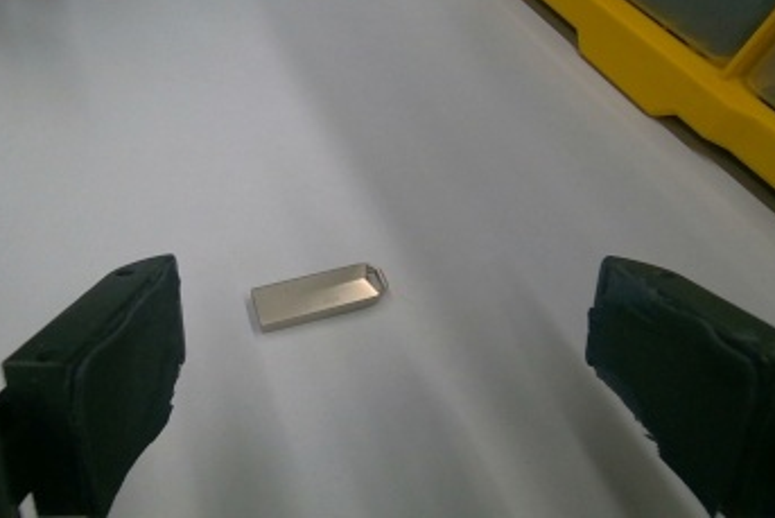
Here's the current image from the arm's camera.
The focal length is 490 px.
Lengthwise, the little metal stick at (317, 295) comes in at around 40mm.
